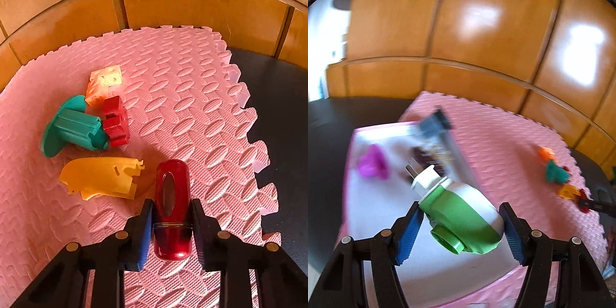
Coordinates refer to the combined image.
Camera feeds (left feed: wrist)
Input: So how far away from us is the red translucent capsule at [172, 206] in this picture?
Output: approximately 4.1 in
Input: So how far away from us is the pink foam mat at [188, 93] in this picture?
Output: approximately 7.1 in
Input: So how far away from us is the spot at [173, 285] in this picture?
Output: approximately 3.8 in
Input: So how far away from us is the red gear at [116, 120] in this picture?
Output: approximately 5.2 in
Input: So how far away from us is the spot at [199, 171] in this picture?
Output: approximately 5.4 in
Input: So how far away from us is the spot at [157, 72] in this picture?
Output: approximately 8.0 in
